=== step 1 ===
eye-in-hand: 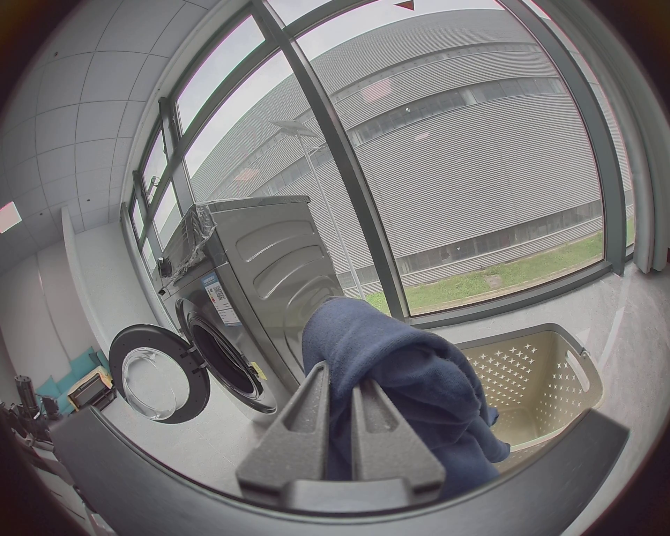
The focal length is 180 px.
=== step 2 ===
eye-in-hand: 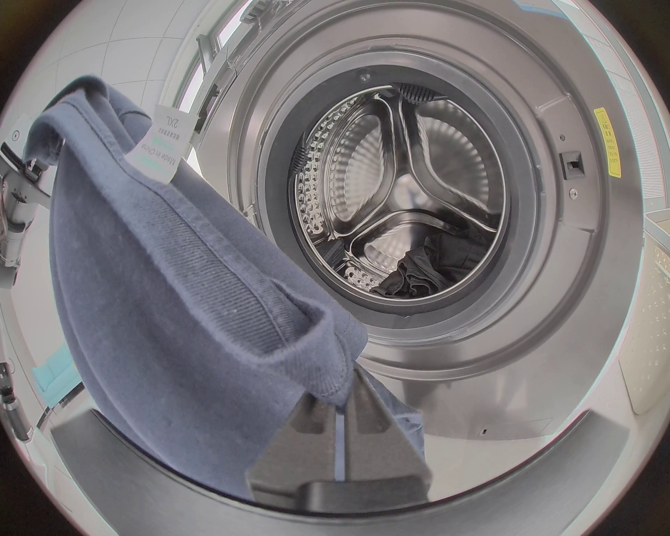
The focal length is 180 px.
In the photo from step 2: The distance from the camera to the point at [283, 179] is 246mm.
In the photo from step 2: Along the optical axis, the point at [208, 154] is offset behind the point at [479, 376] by 94mm.
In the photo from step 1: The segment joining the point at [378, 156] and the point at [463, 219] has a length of 516mm.
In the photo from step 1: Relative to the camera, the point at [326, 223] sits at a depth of 987mm.
